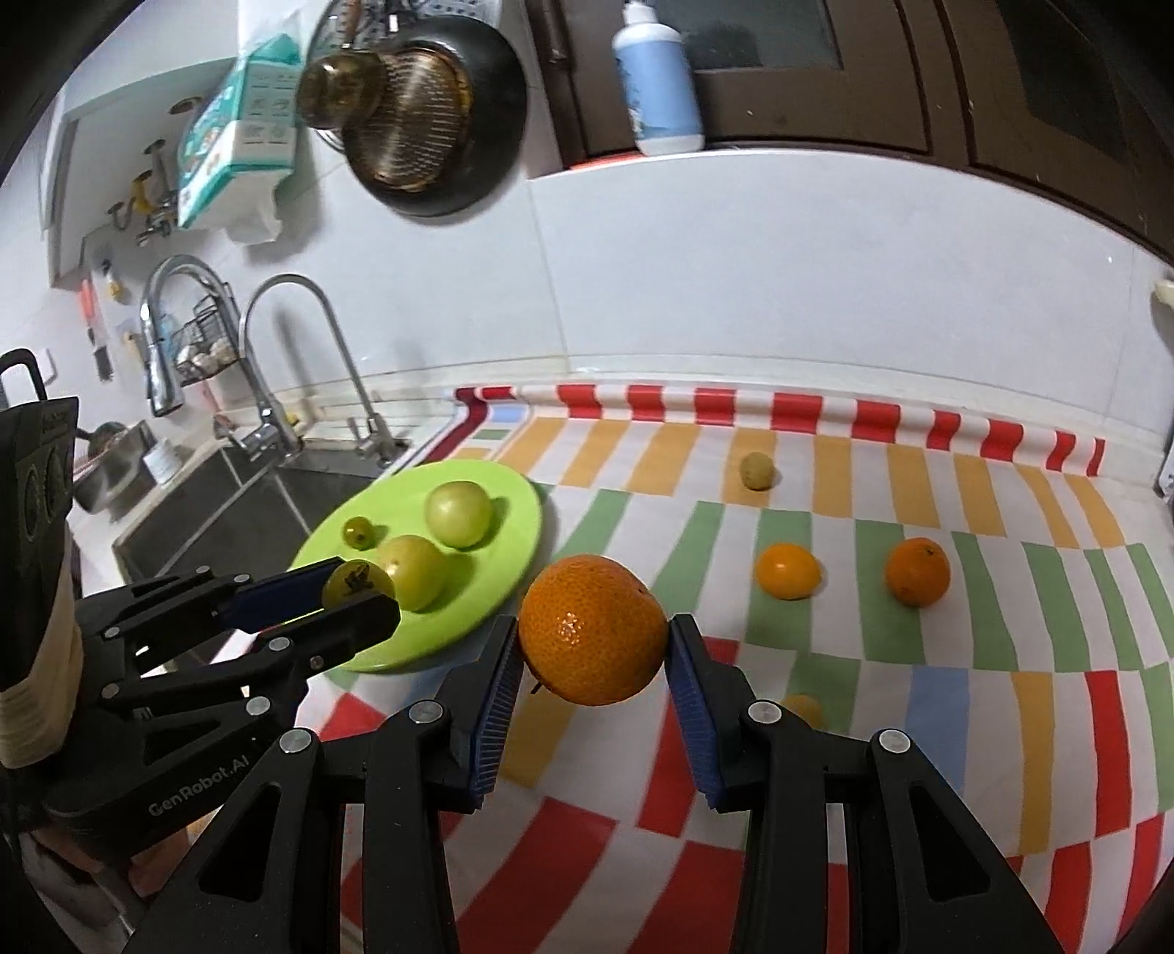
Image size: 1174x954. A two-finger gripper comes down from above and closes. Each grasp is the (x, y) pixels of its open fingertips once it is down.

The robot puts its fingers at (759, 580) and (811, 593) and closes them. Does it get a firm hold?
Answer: No

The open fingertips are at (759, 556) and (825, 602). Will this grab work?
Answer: Yes

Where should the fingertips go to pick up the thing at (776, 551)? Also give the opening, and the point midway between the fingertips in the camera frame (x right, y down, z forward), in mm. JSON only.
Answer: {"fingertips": [[744, 577], [827, 596]], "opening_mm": 52, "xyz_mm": [112, 48, 244]}

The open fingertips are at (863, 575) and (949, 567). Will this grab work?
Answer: Yes

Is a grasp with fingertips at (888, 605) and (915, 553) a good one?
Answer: Yes

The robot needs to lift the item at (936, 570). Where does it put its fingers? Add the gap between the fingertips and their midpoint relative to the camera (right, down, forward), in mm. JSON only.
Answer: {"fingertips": [[869, 561], [958, 606]], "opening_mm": 66, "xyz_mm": [193, 47, 219]}

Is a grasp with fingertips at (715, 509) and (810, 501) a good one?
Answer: No

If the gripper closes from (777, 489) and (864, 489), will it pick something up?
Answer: No

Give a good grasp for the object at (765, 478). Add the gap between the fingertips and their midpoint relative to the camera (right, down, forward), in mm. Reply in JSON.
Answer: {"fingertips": [[733, 497], [779, 467]], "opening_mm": 54, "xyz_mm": [124, -18, 325]}

